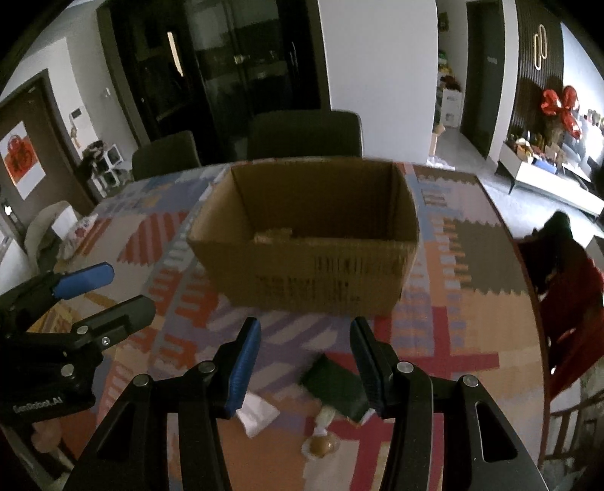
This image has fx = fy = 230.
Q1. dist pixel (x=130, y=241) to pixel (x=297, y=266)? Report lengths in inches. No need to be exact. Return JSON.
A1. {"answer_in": 21}

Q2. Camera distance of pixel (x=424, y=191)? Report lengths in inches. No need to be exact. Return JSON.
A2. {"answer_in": 18}

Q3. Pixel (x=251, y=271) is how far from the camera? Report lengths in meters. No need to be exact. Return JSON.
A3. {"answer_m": 0.24}

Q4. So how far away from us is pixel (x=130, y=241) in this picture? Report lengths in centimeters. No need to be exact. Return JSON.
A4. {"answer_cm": 49}

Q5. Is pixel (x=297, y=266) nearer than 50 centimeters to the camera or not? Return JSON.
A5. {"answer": true}

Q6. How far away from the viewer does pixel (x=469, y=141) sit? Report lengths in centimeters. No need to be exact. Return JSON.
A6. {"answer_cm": 220}

